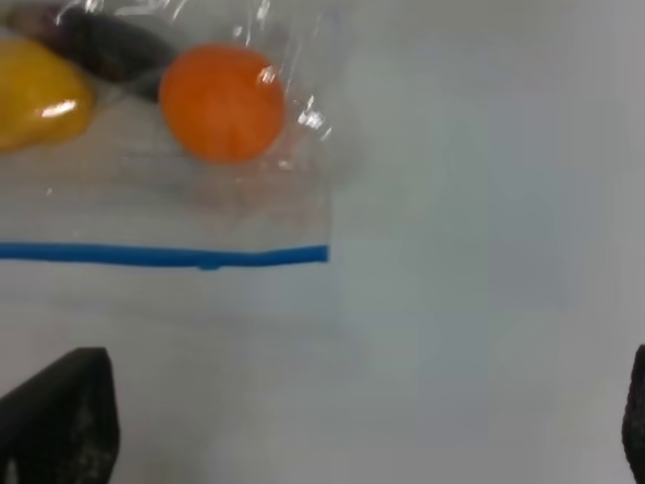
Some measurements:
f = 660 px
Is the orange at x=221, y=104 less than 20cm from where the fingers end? no
